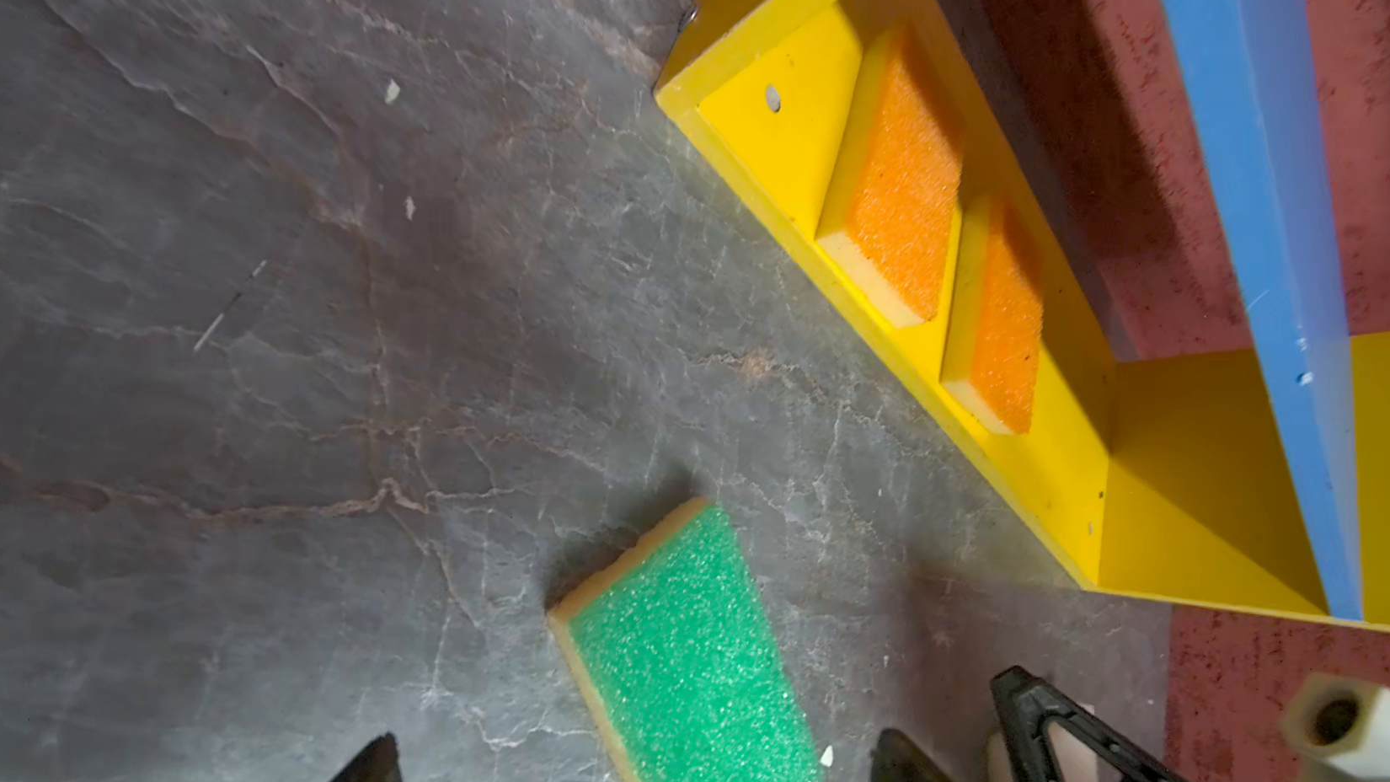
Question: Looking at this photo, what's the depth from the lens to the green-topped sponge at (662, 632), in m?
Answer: The camera is 0.182 metres from the green-topped sponge at (662, 632).

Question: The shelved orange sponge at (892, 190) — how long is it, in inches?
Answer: Roughly 4.6 inches at its longest.

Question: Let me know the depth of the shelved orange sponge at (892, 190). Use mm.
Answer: I'd estimate 251 millimetres.

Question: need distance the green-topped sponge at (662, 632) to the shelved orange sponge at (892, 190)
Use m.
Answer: Approximately 0.204 metres.

